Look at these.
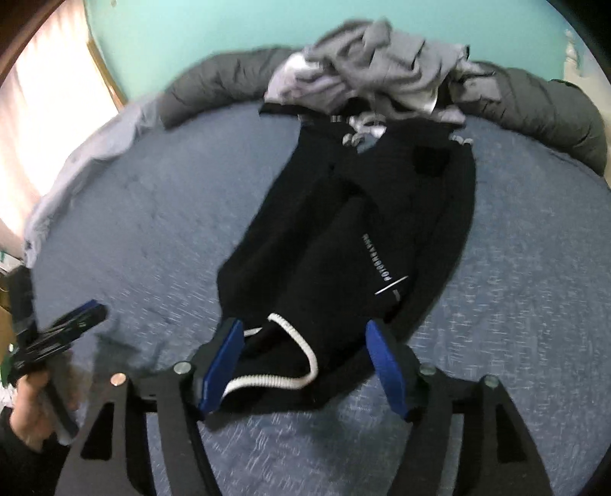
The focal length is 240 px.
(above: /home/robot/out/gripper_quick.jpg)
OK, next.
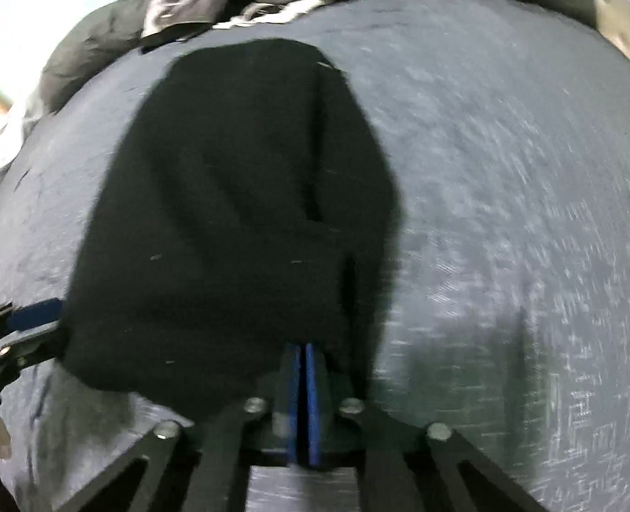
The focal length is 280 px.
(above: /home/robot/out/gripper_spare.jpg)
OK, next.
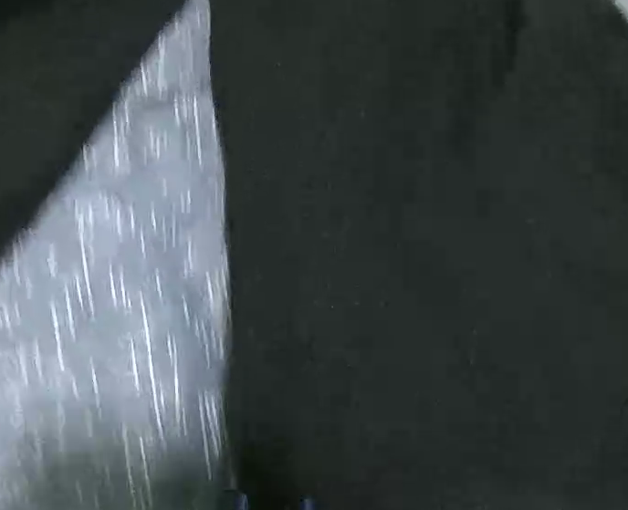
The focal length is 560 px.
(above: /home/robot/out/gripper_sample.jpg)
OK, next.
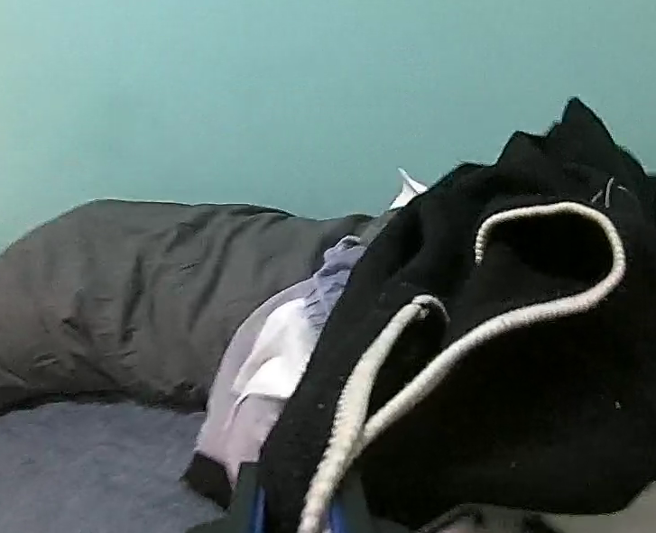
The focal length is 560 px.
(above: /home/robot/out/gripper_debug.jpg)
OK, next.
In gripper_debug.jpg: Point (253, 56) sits 88 centimeters from the camera.
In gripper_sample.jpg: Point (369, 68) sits 25 centimeters from the camera.
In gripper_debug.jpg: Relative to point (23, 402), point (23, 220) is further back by 46 centimeters.
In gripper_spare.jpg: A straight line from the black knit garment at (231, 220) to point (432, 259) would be 11 centimeters long.
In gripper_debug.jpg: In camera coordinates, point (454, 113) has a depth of 81 centimeters.
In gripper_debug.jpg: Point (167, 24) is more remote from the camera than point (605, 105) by 19 centimeters.
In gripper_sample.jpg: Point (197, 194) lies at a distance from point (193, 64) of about 7 centimeters.
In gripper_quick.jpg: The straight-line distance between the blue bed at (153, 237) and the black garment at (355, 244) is 36 centimeters.
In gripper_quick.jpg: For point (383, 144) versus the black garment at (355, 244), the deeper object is point (383, 144).
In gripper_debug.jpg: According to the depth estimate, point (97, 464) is 60 centimeters from the camera.
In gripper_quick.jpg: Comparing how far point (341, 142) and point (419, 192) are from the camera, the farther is point (341, 142).
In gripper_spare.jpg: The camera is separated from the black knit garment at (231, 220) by 15 centimeters.
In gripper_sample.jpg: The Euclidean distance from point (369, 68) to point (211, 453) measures 18 centimeters.
